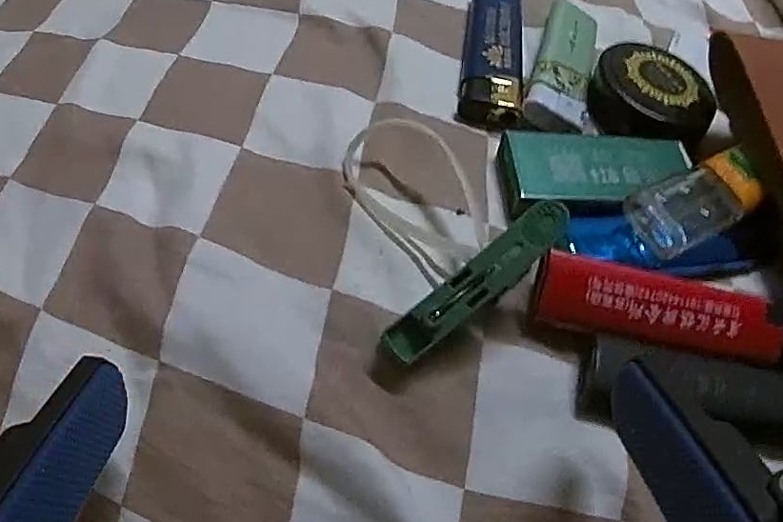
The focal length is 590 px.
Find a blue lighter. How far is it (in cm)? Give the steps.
Position in the image: (491, 57)
Edges: (462, 54), (523, 61)
Size in the image = sqrt((523 - 462)^2 + (61 - 54)^2) = 61 px
True size: about 2.3 cm
Distance from the camera = focal length * true size / size in the image = 590 * 2.3 / 61 = 22.2 cm
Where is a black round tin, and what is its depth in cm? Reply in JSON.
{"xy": [653, 92], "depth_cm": 18.6}
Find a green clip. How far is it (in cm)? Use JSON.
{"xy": [475, 281], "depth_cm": 13.4}
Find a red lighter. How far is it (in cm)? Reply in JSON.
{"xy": [656, 310], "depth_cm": 13.2}
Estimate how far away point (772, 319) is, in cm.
12.9
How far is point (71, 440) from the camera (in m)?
0.086
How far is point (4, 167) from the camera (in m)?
0.177
